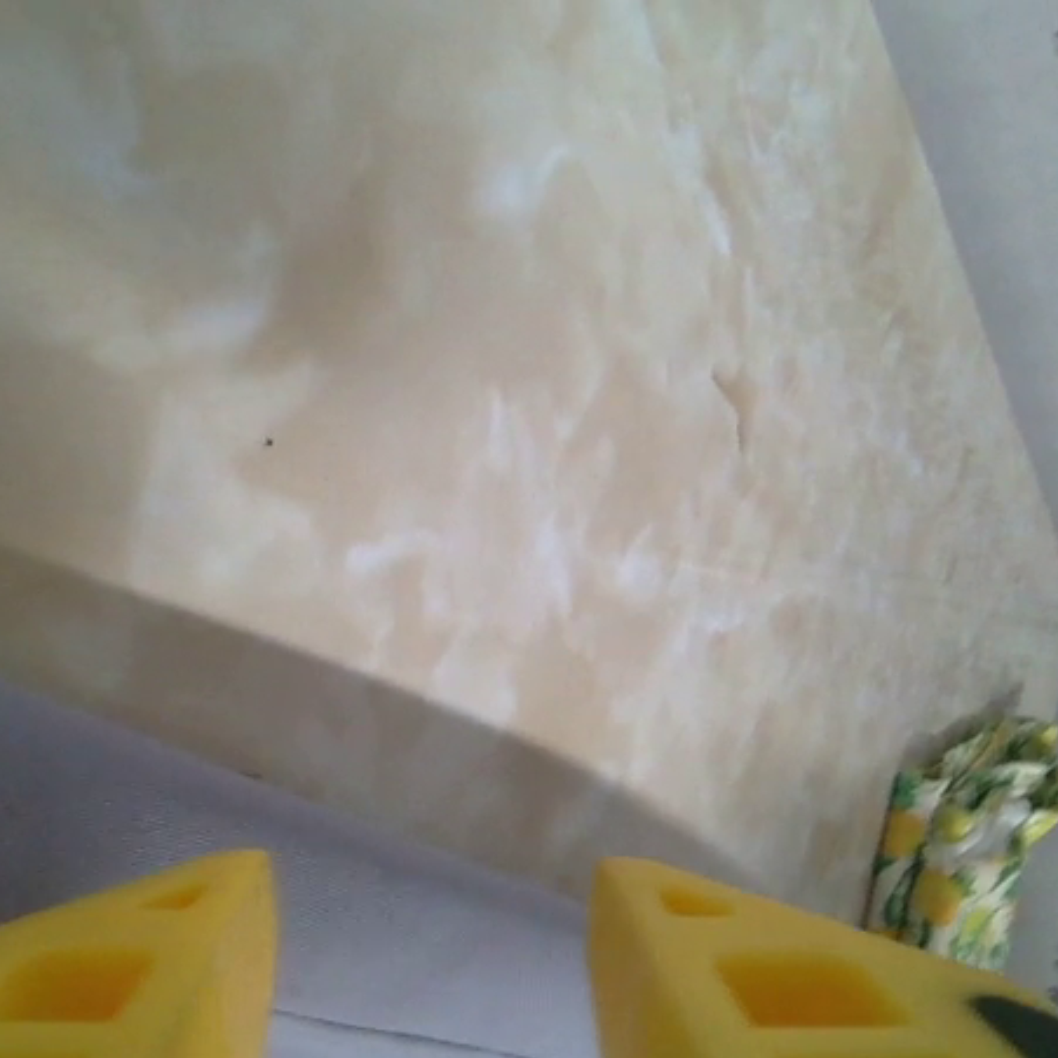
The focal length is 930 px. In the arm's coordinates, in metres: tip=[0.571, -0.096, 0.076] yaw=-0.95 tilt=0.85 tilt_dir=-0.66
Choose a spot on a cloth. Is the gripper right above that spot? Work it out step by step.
Cloth: at (41, 789)
Spot straight below the gripper: (168, 755)
Gap right in the picture: about -0.017 m
Gap up in the picture: about 0.001 m
Picture right, in the arm's axes = (cos(yaw), sin(yaw)) = (cos(-0.95), sin(-0.95)) = (0.582, -0.813)
Picture up, in the arm's axes = (-sin(yaw), cos(yaw)) = (0.813, 0.582)
Move = gap right * picture right + gap up * picture up = -0.017 * (0.582, -0.813) + 0.001 * (0.813, 0.582) = (-0.009, 0.014) m
Target = tip + move = (0.571, -0.096) + (-0.009, 0.014) = (0.562, -0.082) m
Length of the move = sqrt((-0.009)^2 + 0.014^2) = 0.017 m
Lined up (within 0.02 m)? 0.017 < 0.02, so yes
